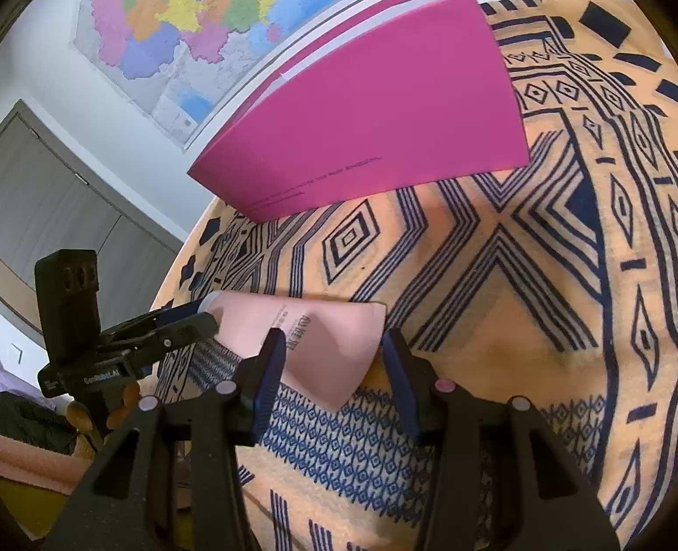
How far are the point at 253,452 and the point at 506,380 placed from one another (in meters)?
0.147

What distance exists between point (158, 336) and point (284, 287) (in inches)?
4.05

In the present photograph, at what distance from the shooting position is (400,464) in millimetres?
90

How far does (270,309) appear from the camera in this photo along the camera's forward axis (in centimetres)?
16.3

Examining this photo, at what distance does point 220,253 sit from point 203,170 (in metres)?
0.131

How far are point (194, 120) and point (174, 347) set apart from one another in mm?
634

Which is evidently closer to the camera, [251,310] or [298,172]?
[251,310]

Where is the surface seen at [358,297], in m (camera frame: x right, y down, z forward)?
(0.011, 0.013, 0.155)

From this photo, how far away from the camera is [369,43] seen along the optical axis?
0.090m

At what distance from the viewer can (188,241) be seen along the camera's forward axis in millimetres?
488

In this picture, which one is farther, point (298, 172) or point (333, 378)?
point (298, 172)

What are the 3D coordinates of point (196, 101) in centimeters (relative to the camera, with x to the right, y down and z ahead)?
(-33.3, -40.7, 46.5)

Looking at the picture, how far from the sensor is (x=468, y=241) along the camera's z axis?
127 millimetres

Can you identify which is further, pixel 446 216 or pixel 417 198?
pixel 417 198

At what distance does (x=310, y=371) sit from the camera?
122mm

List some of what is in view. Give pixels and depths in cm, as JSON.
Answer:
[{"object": "tube", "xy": [317, 326], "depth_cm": 13.7}, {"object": "box", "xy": [378, 125], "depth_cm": 13.7}]

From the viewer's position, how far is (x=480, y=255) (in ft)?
0.391

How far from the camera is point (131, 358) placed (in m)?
0.122
